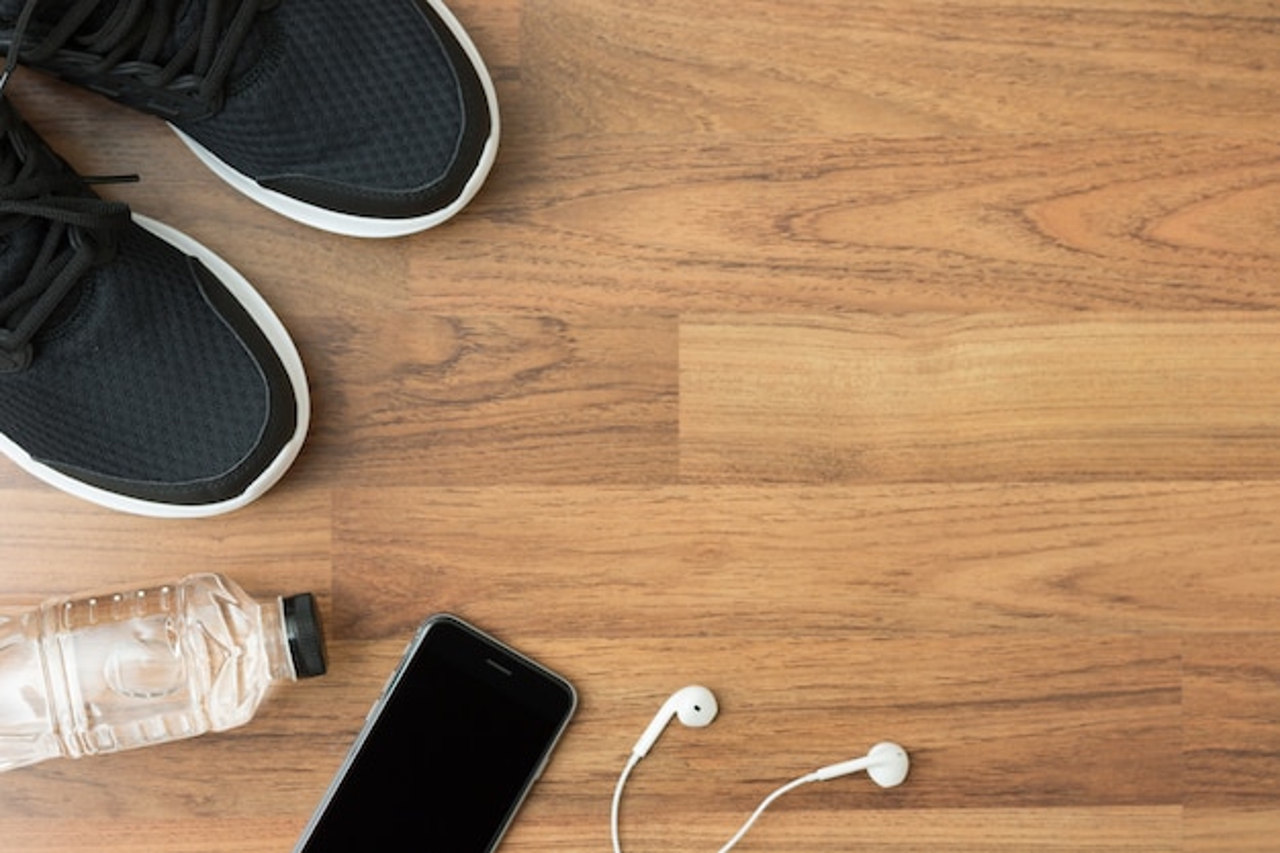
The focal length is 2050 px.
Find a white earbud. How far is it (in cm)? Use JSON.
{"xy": [874, 764], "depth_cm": 75.7}
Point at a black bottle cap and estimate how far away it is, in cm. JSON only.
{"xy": [305, 635], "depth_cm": 72.7}
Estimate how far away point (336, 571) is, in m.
0.760
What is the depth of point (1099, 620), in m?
0.771
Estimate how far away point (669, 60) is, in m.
0.768
